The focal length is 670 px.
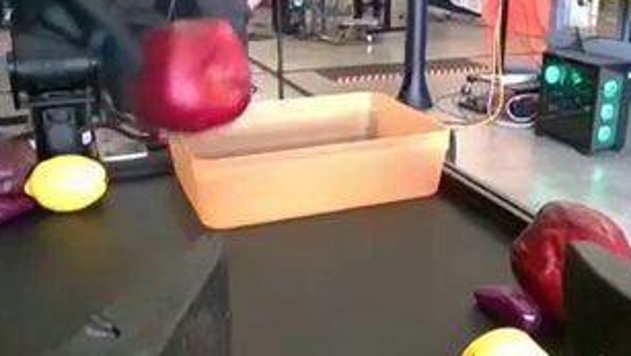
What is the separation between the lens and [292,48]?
5174mm

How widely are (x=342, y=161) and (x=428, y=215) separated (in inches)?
3.76

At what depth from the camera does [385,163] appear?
0.637 meters

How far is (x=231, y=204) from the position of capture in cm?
59.8

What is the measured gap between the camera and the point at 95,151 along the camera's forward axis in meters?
0.738

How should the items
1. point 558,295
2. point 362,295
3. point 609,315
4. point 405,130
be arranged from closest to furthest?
point 609,315 → point 558,295 → point 362,295 → point 405,130

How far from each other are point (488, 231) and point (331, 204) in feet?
0.483

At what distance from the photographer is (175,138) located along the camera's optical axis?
2.247 ft

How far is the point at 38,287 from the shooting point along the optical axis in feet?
1.670

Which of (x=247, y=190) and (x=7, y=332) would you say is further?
(x=247, y=190)

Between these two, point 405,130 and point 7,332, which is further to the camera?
point 405,130

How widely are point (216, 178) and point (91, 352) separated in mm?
515

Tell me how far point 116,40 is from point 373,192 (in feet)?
1.131

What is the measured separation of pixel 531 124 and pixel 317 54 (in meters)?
1.794

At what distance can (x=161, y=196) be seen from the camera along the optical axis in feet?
2.239

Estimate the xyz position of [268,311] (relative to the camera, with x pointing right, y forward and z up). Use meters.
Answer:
(-0.032, 0.468, -0.093)

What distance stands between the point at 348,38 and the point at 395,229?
495.5 centimetres

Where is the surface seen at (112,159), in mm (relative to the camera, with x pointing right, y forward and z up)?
(-224, 745, 21)

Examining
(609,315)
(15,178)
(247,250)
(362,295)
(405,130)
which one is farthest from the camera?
(405,130)

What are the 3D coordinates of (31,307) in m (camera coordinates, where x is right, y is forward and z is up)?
(-0.201, 0.483, -0.092)

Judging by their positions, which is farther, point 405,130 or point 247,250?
point 405,130

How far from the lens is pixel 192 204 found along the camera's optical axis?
0.657 meters

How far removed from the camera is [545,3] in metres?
4.640
